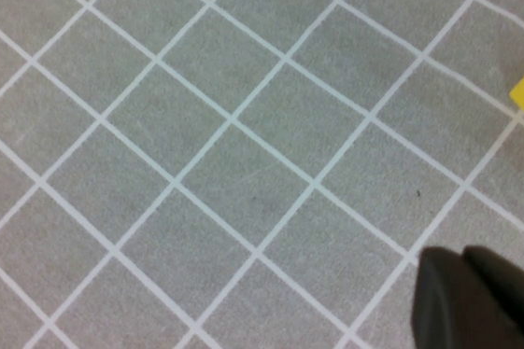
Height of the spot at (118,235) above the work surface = 0.000m.
